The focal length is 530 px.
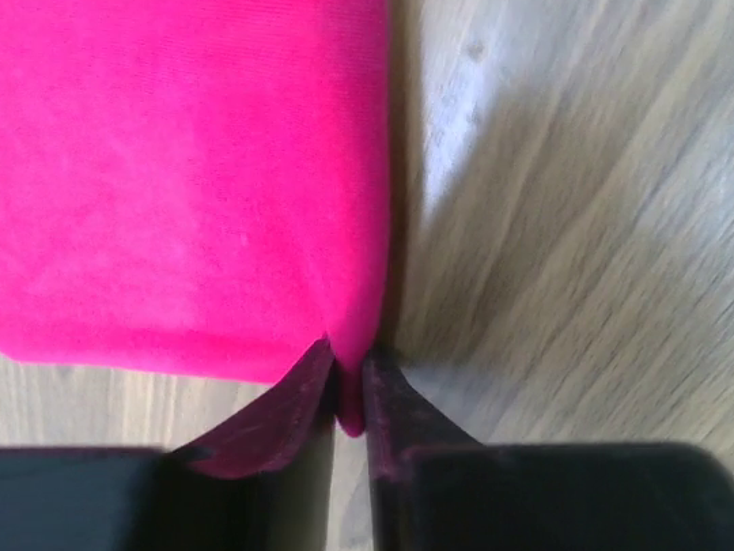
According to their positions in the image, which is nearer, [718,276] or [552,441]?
[718,276]

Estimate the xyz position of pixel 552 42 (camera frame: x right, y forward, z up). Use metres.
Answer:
(0.035, 0.102, 0.044)

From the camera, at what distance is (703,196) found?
0.10 meters

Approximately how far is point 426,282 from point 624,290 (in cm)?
4.6

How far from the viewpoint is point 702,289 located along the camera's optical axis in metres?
0.11

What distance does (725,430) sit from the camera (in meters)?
0.12

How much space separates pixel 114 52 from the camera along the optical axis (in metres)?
0.13

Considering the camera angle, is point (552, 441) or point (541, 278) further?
point (552, 441)

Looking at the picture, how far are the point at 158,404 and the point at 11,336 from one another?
5.8 cm

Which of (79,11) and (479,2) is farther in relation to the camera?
(79,11)

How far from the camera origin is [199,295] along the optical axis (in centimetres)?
15.8

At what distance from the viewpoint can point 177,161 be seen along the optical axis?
0.462ft

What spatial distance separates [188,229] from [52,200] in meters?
0.05

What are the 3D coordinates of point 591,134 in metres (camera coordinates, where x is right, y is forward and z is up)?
(0.045, 0.105, 0.028)

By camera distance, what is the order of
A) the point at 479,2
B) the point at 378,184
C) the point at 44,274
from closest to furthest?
the point at 479,2, the point at 378,184, the point at 44,274

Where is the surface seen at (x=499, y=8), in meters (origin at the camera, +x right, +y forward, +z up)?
(0.026, 0.103, 0.051)

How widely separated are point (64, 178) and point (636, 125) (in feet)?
0.49

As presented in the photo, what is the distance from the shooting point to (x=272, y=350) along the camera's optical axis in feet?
0.52

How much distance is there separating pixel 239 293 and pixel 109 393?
0.10 metres

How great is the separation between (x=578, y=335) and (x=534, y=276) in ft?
0.06

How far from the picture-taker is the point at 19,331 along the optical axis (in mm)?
192

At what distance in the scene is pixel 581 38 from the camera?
0.327 ft

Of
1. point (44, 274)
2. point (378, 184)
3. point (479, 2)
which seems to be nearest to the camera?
point (479, 2)
